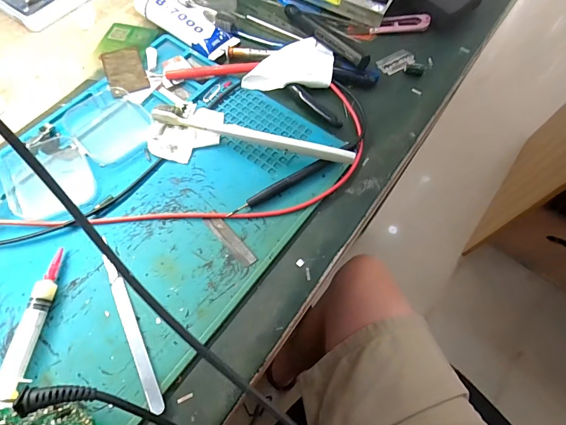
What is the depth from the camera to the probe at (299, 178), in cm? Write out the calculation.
Edges: (228, 215), (357, 145)
Real size parallel to the image plane ≈ 12.7 cm
Size in the image = sqrt((357 - 228)^2 + (215 - 145)^2) = 147 px
Focal length ≈ 350 px
Depth = focal length * real size / size in the image = 350 * 12.7 / 147 = 30.2 cm
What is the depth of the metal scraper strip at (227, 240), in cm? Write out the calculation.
Edges: (210, 219), (251, 264)
Real size parallel to the image plane ≈ 4.9 cm
Size in the image = sqrt((251 - 210)^2 + (264 - 219)^2) = 61 px
Depth = focal length * real size / size in the image = 350 * 4.9 / 61 = 28.1 cm
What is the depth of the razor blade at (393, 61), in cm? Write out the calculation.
Edges: (380, 70), (413, 54)
Real size parallel to the image plane ≈ 4.0 cm
Size in the image = sqrt((413 - 380)^2 + (70 - 54)^2) = 37 px
Depth = focal length * real size / size in the image = 350 * 4.0 / 37 = 37.8 cm
